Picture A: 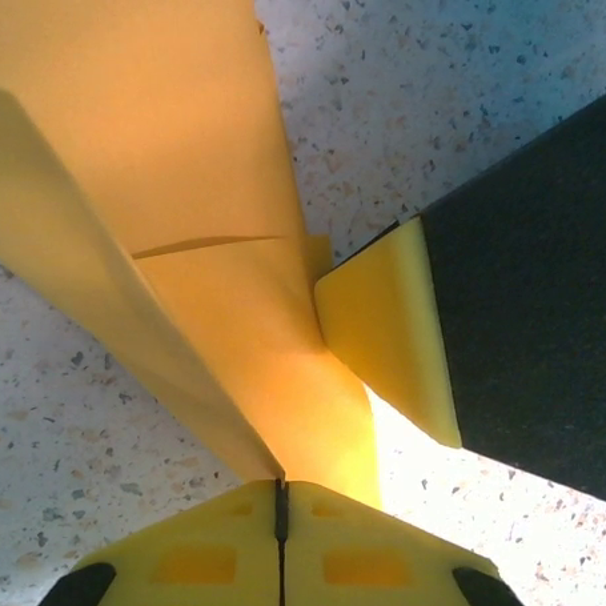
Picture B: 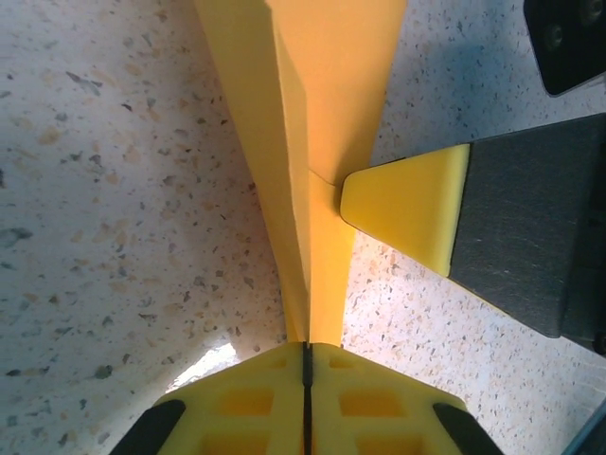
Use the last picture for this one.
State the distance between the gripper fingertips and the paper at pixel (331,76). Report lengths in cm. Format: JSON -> {"result_cm": 9}
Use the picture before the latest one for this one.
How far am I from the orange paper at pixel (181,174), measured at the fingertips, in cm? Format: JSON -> {"result_cm": 6}
